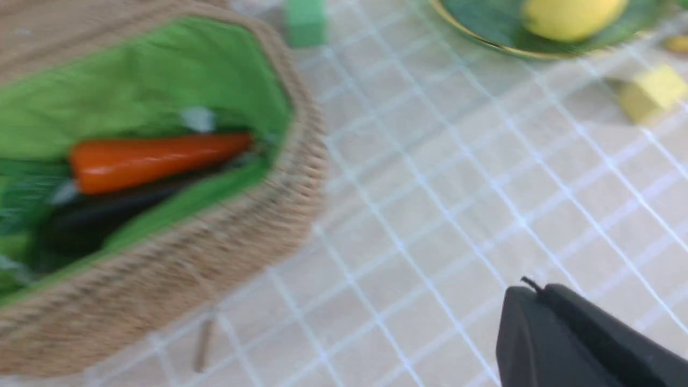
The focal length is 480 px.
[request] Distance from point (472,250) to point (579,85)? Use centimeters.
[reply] ~19.8 cm
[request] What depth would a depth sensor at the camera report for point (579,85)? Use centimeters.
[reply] ~46.2 cm
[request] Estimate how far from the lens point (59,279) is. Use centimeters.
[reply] ~26.4 cm
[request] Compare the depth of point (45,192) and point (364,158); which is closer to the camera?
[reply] point (45,192)
